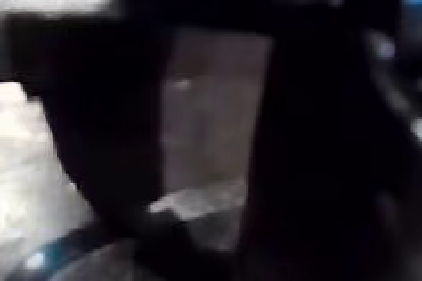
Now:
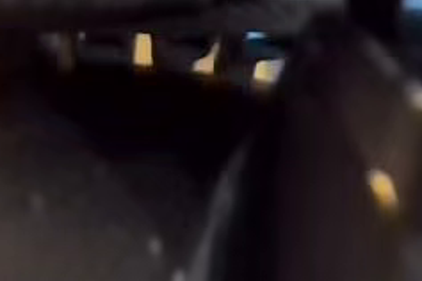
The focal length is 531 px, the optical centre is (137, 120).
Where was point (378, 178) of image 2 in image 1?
on the gripper
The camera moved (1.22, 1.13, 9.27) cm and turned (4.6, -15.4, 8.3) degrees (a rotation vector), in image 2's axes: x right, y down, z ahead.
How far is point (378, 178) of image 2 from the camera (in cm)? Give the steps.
Match in image 1: it moves with the camera, so can't triangulate
Depth ~ 4.7 cm
